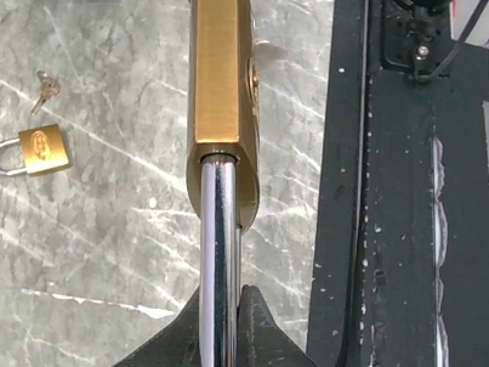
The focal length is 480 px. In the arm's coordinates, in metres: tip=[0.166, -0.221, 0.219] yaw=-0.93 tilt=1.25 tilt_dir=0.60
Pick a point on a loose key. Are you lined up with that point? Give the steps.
Loose key: pixel (44, 89)
Spot straight below the gripper: (234, 296)
Gap right in the picture ≈ -0.150 m
Gap up in the picture ≈ 0.220 m
Picture right, in the arm's axes = (cos(yaw), sin(yaw)) = (cos(-0.93), sin(-0.93)) = (0.598, -0.802)
Picture up, in the arm's axes = (-sin(yaw), cos(yaw)) = (0.802, 0.598)
Move = gap right · picture right + gap up · picture up = -0.150 · (0.598, -0.802) + 0.220 · (0.802, 0.598) = (0.087, 0.252) m
Goal = tip + move = (0.166, -0.221) + (0.087, 0.252) = (0.253, 0.031) m
Length of the move = √(0.087² + 0.252²) = 0.267 m
Lined up (within 0.02 m)? 0.267 ≥ 0.02, so no
